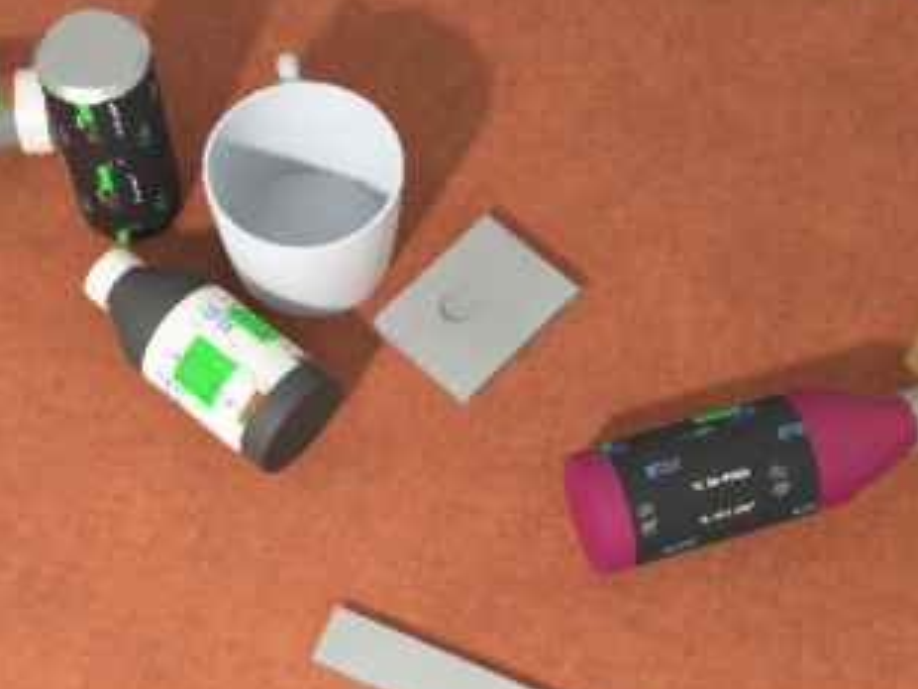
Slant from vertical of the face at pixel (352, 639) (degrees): 90
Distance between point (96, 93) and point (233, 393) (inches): 5.9
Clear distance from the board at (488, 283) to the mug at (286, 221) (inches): 0.5
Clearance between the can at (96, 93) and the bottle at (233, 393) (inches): 0.8
